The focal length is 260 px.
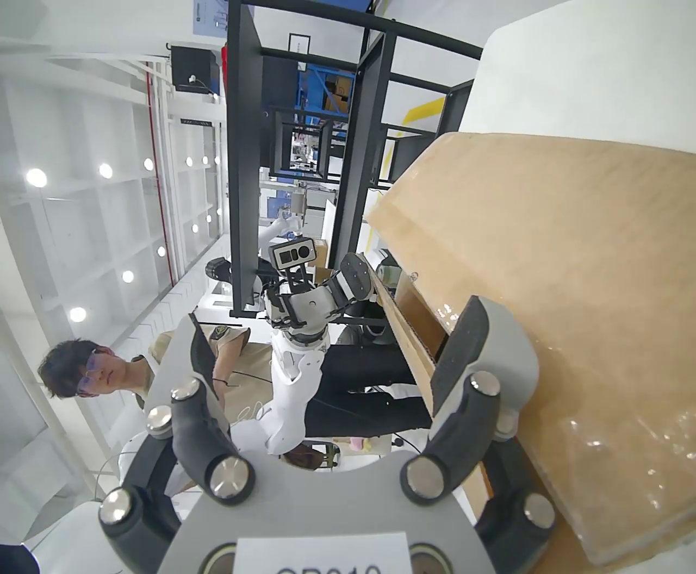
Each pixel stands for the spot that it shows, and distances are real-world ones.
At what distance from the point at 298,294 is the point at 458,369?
271mm

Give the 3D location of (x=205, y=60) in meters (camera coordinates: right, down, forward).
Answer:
(-1.596, -2.615, 2.872)

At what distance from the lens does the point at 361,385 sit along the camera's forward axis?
2.989ft

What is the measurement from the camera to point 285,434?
22.13 inches

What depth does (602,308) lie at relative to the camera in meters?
0.102

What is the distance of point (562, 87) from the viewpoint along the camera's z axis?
295 mm

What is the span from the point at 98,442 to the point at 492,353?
16.469 ft

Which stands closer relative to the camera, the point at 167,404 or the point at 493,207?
the point at 167,404

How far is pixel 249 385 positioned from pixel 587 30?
38.20 inches

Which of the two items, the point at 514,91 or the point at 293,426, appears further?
the point at 293,426

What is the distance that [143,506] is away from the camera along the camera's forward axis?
0.193ft

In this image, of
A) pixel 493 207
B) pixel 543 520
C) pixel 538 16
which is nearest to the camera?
pixel 543 520

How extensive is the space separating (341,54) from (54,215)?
426.8cm

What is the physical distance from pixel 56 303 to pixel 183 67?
3.495 metres

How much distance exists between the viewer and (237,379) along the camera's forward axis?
787 millimetres

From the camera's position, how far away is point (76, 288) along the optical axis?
3.677 m

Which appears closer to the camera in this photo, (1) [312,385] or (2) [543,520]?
(2) [543,520]

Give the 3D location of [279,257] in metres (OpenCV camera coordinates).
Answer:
(-0.089, -0.036, 0.373)

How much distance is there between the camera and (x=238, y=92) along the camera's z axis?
1.879ft

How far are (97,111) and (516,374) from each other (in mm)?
5793

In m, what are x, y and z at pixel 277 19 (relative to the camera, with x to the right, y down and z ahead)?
(-0.740, -3.028, 2.773)

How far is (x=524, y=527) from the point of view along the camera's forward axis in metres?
0.058

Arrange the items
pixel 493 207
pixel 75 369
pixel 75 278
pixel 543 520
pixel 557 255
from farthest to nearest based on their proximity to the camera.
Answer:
pixel 75 278 → pixel 75 369 → pixel 493 207 → pixel 557 255 → pixel 543 520
